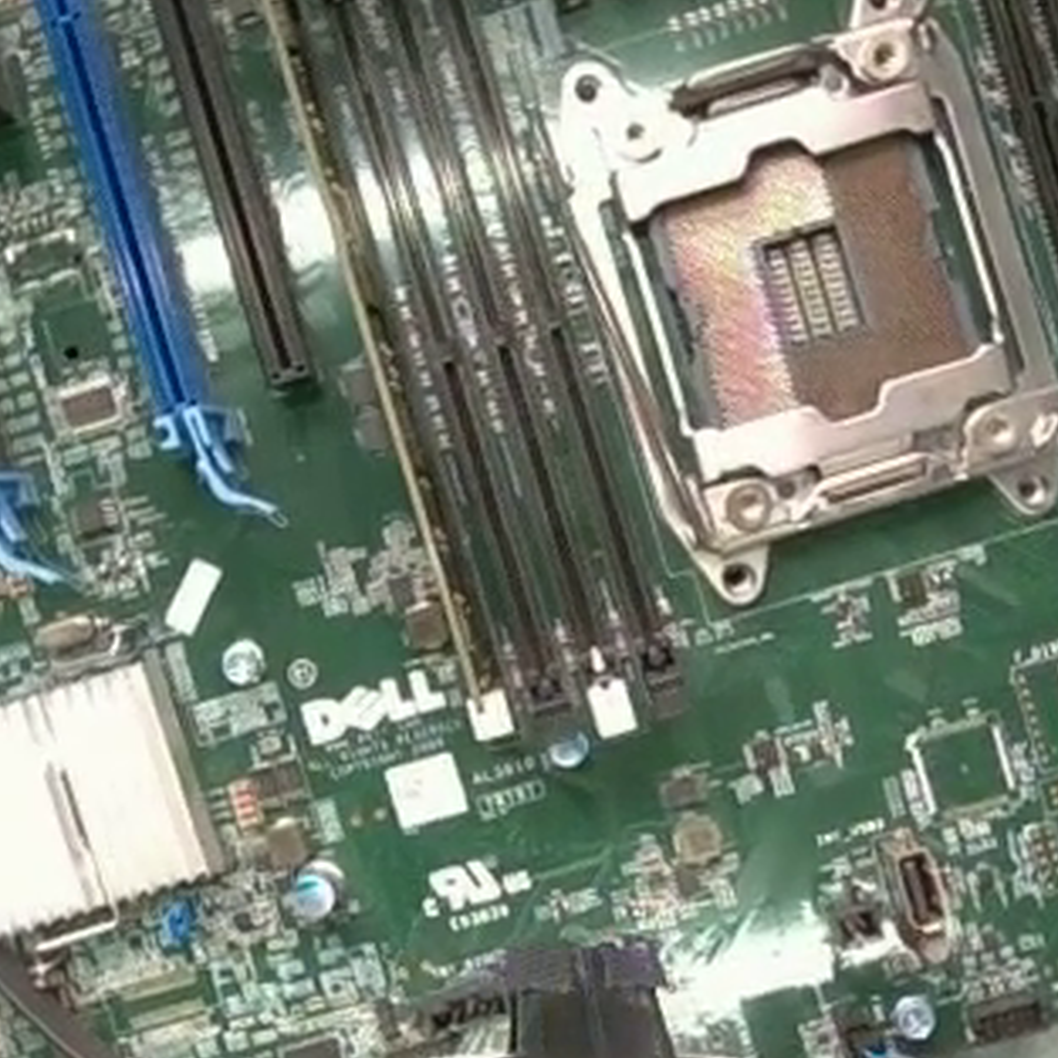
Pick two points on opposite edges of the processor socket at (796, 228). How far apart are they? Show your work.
Actual size ~ 8.4 cm
Opposite edges: (746, 63), (880, 506)
Size in the image = sqrt((880 - 746)**2 + (506 - 63)**2) = 463 px
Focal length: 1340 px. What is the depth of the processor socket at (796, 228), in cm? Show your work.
Depth = focal length * actual size / size in the image = 1340 * 8.4 / 463 = 24.3 cm
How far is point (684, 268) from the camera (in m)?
0.244
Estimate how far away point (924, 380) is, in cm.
23.9
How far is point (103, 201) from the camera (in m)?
0.242
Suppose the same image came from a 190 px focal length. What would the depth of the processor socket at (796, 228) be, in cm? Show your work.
Depth = focal length * actual size / size in the image = 190 * 8.4 / 463 = 3.4 cm
